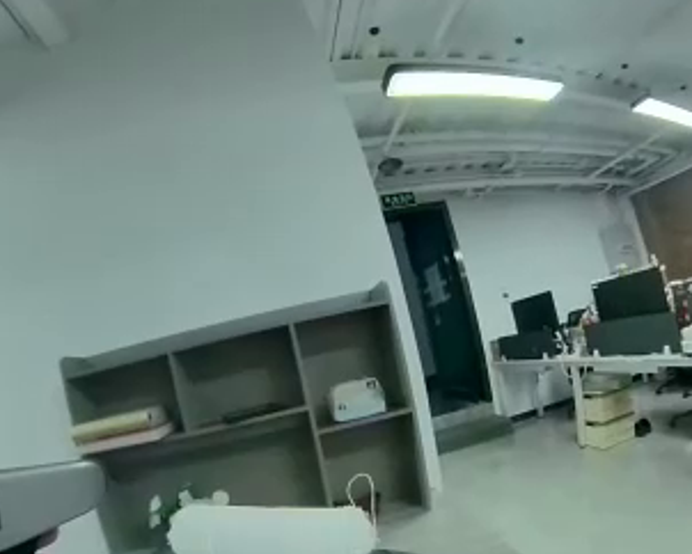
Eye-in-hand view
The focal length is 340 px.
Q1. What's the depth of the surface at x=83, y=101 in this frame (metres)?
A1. 1.017 m

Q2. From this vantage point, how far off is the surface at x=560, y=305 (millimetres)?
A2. 4032 mm

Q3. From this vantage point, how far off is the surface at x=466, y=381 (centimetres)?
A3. 393.2 cm

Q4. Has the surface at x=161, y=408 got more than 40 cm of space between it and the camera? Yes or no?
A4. yes

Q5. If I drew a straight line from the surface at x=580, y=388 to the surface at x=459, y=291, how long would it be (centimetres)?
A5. 168.4 cm

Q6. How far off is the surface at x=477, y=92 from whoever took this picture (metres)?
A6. 2.011 m

